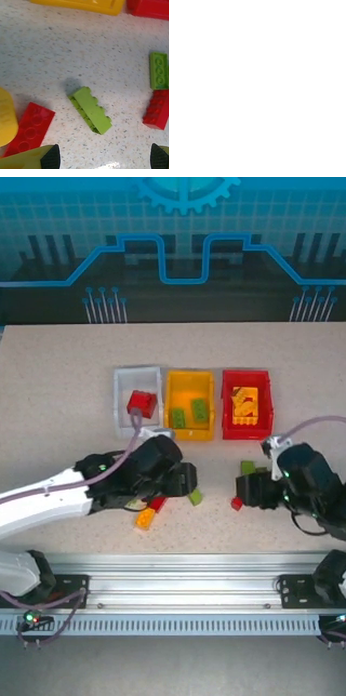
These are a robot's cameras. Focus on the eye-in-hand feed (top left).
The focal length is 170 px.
lateral gap to the green brick at (x=91, y=110) ... 1.8cm left
the green brick at (x=91, y=110) distance from viewpoint ... 20.9cm
